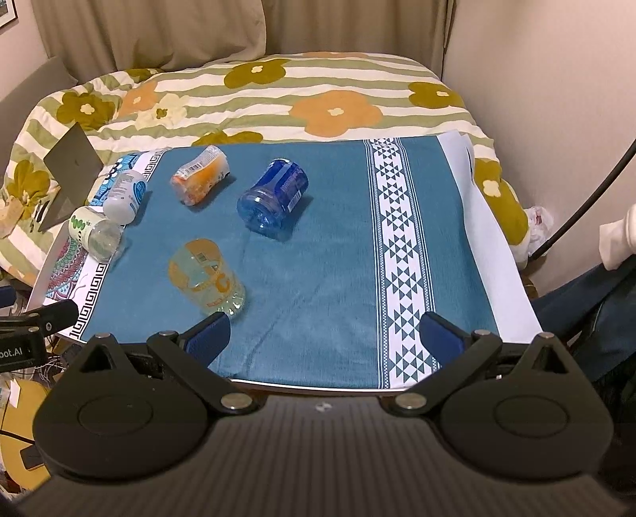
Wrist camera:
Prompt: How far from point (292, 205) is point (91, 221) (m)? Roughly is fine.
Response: 0.30 meters

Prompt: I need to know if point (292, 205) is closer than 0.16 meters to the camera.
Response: no

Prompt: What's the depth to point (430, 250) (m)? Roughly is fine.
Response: 0.36 meters

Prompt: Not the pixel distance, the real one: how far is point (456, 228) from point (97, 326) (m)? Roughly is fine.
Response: 0.52 meters

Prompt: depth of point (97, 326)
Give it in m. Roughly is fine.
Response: 0.31 meters

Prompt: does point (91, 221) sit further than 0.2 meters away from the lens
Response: yes

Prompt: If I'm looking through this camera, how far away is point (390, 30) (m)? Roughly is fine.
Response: 1.10 meters

